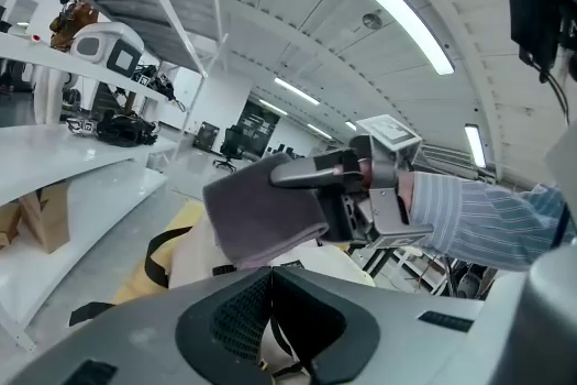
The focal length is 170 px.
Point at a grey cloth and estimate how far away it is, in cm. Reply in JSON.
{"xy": [258, 221], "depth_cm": 19.5}
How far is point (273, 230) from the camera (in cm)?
18.8
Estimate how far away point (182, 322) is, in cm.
4.8
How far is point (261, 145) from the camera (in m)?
5.33
